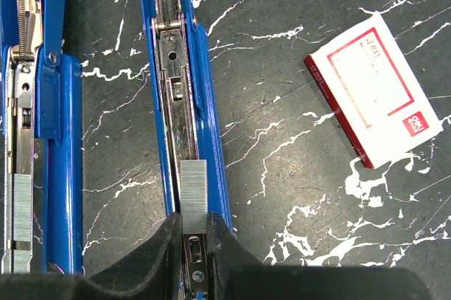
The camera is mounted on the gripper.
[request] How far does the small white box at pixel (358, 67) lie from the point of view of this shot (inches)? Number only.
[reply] 6.3
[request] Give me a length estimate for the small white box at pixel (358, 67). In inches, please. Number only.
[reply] 2.7
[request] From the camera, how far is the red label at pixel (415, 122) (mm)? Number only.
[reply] 161
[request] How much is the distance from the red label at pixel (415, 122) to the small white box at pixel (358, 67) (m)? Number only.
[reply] 0.040
